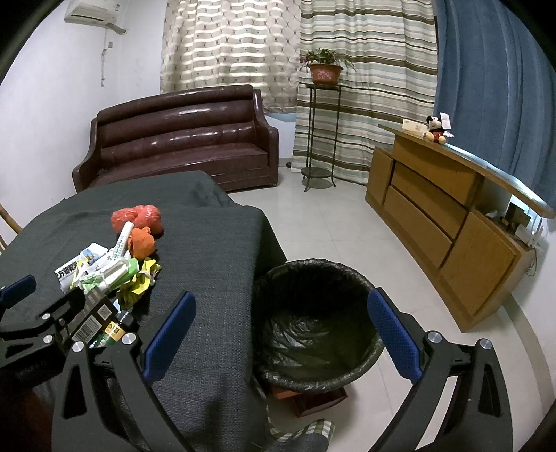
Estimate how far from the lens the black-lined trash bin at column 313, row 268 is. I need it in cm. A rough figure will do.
~40 cm

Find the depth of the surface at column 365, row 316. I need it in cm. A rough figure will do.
~33 cm

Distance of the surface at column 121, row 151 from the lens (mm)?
~1547 mm

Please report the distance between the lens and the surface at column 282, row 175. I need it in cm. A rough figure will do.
~215 cm

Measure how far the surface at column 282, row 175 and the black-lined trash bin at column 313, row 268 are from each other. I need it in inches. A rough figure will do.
~74 in

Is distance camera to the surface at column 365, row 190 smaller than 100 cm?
No

